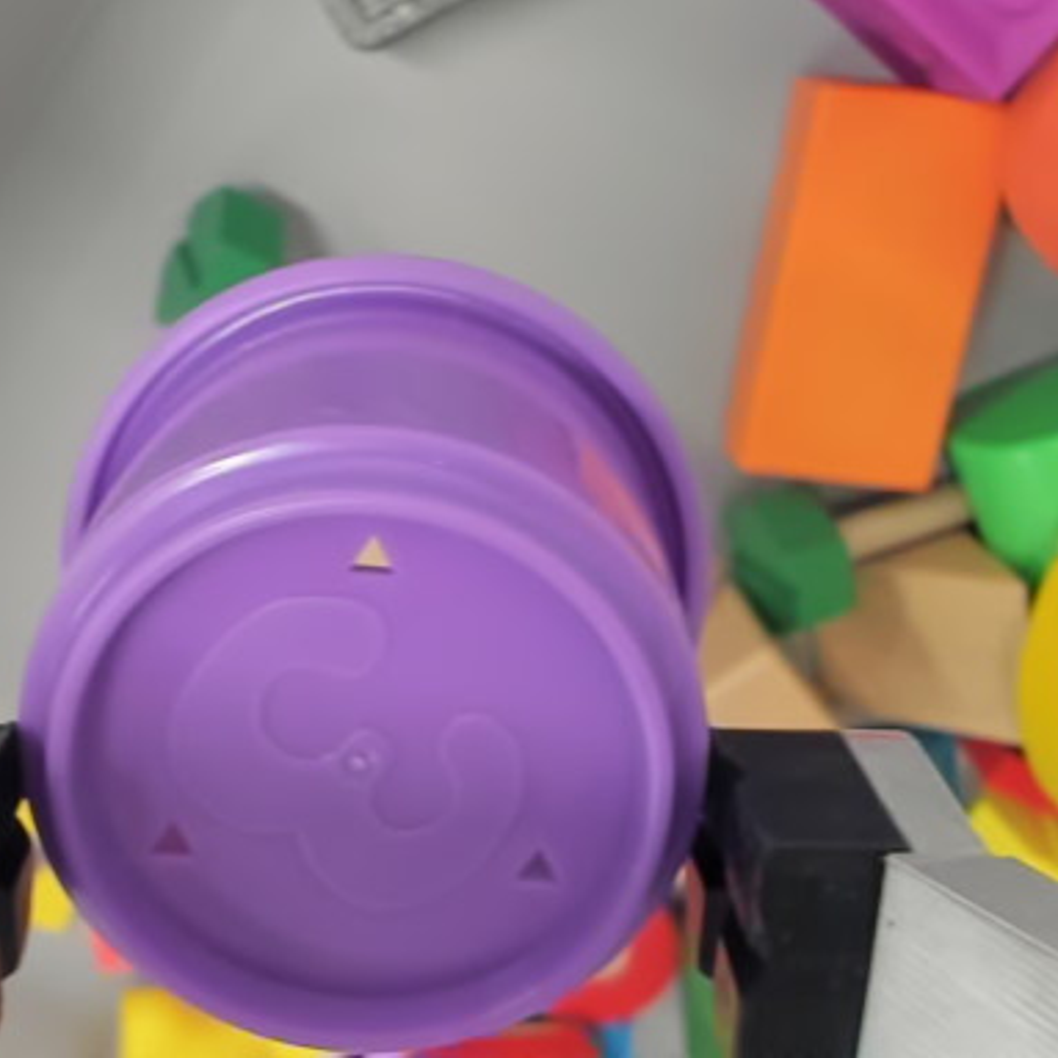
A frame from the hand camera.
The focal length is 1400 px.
**Question:** Is it accurate to tell a viewer of this photo that the orange block at pixel (885, 200) sits on the left side of the purple cup?
**Answer:** No

**Question:** If the camera may only move in a straight line, which of the purple cup or the orange block at pixel (885, 200) is the shorter trip to bump?
**Answer:** The purple cup

**Question:** Suppose the purple cup leans over sideways onto the orange block at pixel (885, 200). Which side of the purple cup should be propped, left or right, camera's view?
**Answer:** Right

**Question:** In a depth map from this camera where larger values mean farther, would the purple cup have a larger value than the orange block at pixel (885, 200)?
**Answer:** No

